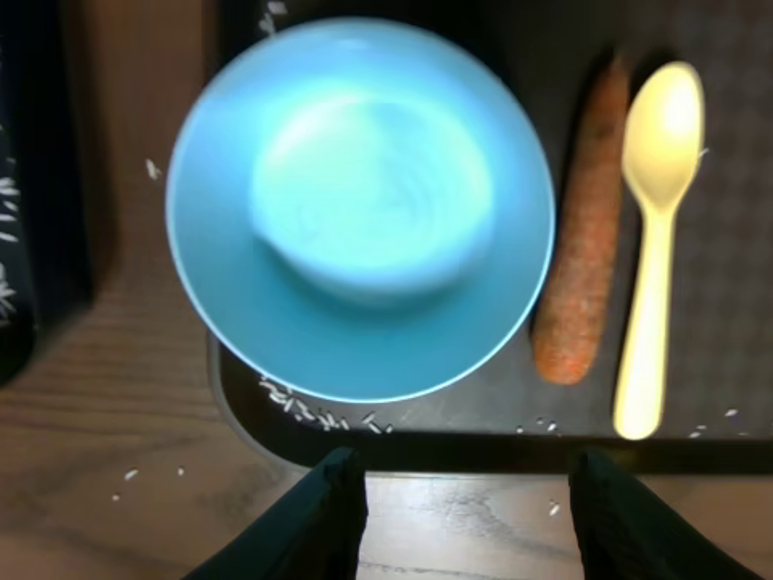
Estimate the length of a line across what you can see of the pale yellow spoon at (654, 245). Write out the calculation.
Actual span ≈ 15.8 cm
Opposite edges: (639, 438), (670, 64)
Span in pixels = sqrt((670 - 639)^2 + (438 - 64)^2) = 375 px
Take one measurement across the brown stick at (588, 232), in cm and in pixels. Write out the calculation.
Actual span ≈ 12.5 cm
Opposite edges: (556, 382), (625, 64)
Span in pixels = sqrt((625 - 556)^2 + (382 - 64)^2) = 325 px
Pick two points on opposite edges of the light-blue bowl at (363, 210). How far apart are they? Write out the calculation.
Actual span ≈ 11.7 cm
Opposite edges: (166, 210), (554, 210)
Span in pixels = 554 - 166 = 388 px
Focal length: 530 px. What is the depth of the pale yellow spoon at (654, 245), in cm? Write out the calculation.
Distance = focal length * actual span / span in pixels = 530 * 15.8 / 375 = 22.3 cm
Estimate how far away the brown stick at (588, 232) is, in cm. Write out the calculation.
Distance = focal length * actual span / span in pixels = 530 * 12.5 / 325 = 20.4 cm
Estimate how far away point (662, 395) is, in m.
0.24
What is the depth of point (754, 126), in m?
0.22
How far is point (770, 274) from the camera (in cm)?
23.5
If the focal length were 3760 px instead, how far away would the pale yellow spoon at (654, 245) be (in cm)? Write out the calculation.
Distance = focal length * actual span / span in pixels = 3760 * 15.8 / 375 = 158.4 cm
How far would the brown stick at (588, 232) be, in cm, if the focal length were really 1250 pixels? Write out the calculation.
Distance = focal length * actual span / span in pixels = 1250 * 12.5 / 325 = 48.1 cm
